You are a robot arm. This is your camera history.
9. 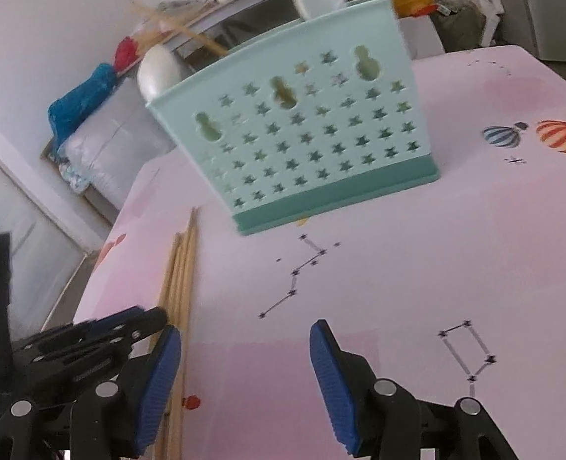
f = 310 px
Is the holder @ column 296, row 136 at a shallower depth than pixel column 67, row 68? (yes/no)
yes
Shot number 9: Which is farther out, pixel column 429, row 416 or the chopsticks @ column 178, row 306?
the chopsticks @ column 178, row 306
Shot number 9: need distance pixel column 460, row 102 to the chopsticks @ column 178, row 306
about 0.366 meters
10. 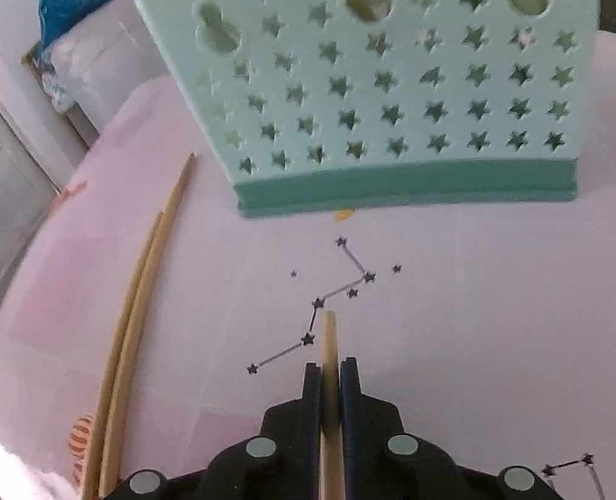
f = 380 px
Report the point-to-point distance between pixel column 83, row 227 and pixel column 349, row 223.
about 0.220 meters
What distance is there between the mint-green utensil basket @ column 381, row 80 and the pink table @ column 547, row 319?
about 0.114 meters
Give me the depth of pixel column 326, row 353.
about 0.130 meters
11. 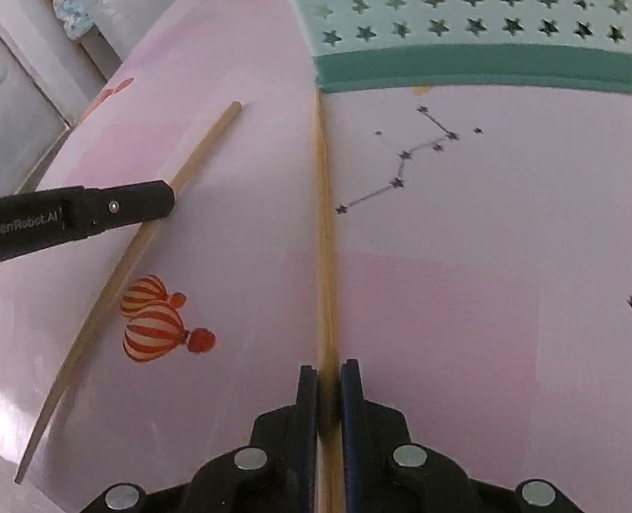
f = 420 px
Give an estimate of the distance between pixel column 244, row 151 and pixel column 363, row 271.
about 0.103 meters
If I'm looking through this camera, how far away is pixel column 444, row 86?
about 0.200 meters
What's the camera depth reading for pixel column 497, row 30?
about 0.167 meters
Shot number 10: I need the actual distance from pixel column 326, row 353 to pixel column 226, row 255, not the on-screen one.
about 0.088 meters
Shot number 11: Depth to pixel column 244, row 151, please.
about 0.214 meters
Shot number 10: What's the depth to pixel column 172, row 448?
about 0.132 meters
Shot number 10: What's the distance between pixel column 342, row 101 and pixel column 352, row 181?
about 0.043 meters
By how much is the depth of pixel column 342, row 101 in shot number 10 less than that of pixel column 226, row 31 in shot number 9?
1.705 meters
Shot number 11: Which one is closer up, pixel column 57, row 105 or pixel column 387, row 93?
pixel column 387, row 93
